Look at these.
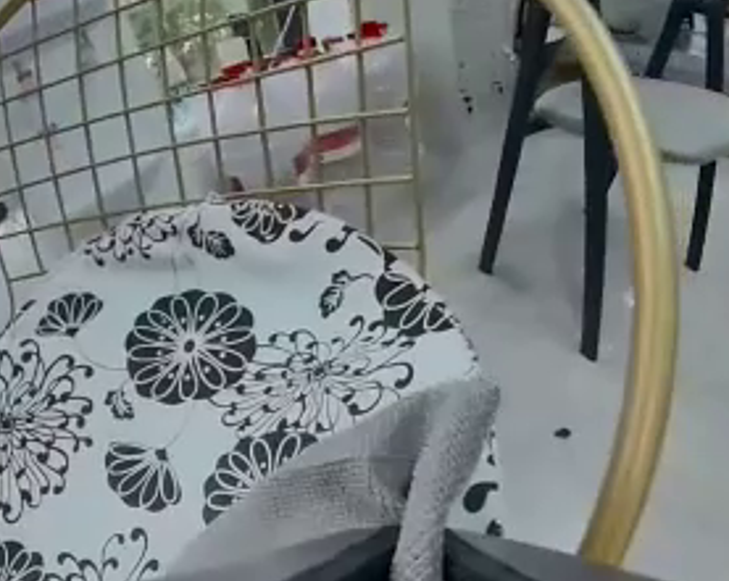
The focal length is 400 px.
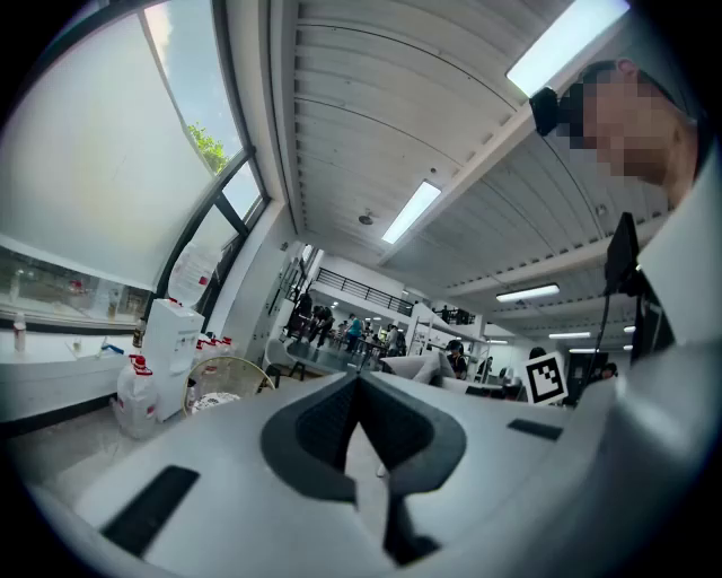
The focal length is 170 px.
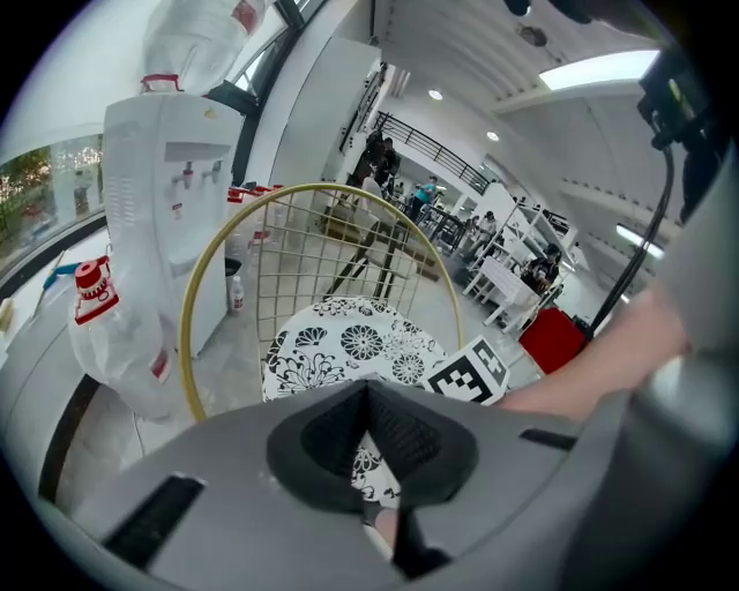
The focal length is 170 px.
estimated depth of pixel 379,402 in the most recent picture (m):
0.09
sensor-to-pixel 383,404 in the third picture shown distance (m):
0.09
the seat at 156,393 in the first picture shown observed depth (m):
0.25
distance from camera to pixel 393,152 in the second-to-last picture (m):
1.44
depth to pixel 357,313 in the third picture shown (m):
0.40
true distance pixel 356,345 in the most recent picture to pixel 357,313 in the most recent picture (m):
0.07
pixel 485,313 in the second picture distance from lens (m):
3.96
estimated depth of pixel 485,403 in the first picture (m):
0.11
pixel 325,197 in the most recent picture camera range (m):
1.69
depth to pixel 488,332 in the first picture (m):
0.82
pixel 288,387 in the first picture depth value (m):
0.22
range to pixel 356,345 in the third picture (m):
0.38
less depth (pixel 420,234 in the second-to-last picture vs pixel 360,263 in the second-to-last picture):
pixel 420,234 in the second-to-last picture
